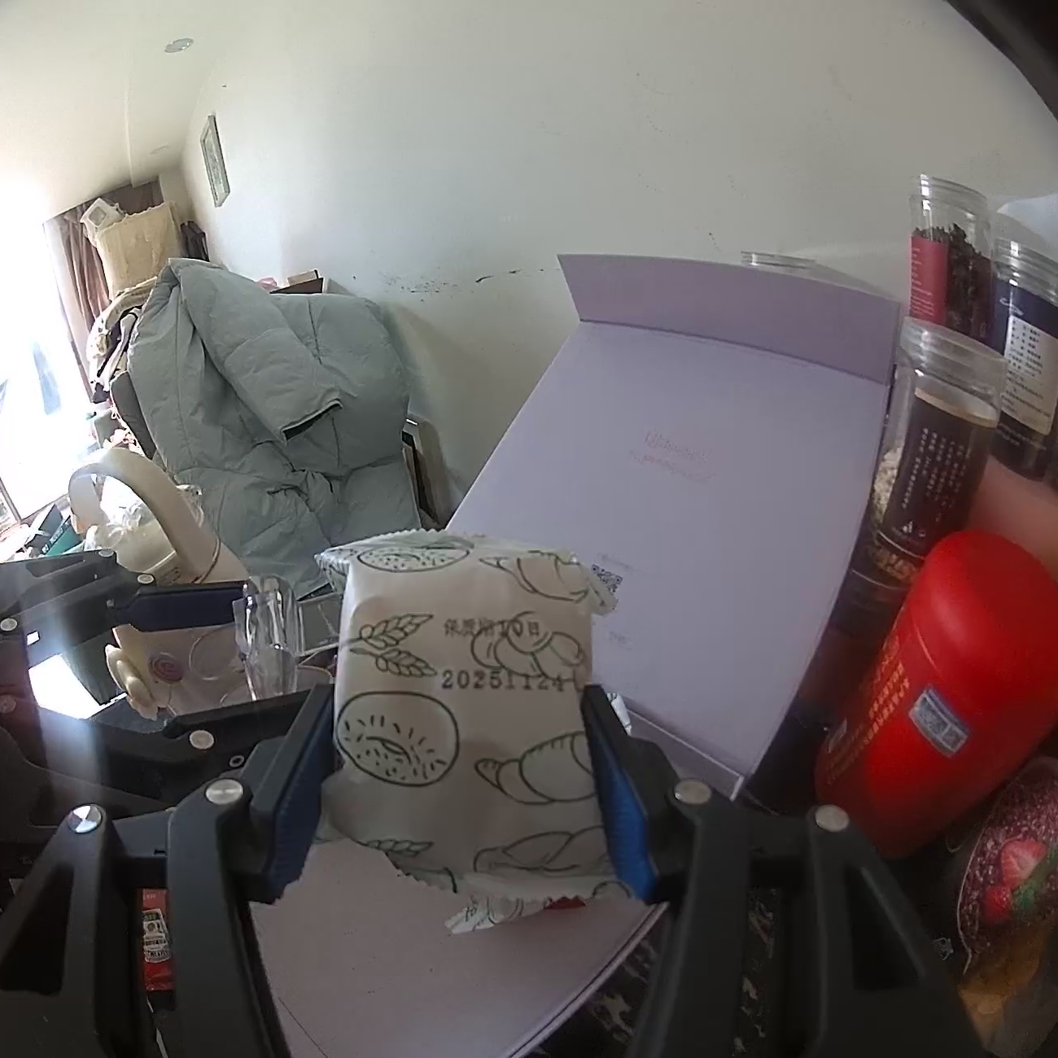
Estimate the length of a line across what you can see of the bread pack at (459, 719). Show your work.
Physical size ≈ 5.1 cm
Edges: (334, 722), (583, 717)
Size in pixels = √((583 − 334)² + (722 − 717)²) = 249 px
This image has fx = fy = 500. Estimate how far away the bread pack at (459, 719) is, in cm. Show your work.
Distance = focal length × physical size ÷ size in pixels = 500 × 5.1 ÷ 249 = 10.2 cm
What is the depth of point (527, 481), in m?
0.30
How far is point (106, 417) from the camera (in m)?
2.23
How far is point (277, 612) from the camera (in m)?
0.18
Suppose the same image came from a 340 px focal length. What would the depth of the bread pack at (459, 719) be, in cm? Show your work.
Distance = focal length × physical size ÷ size in pixels = 340 × 5.1 ÷ 249 = 7.0 cm
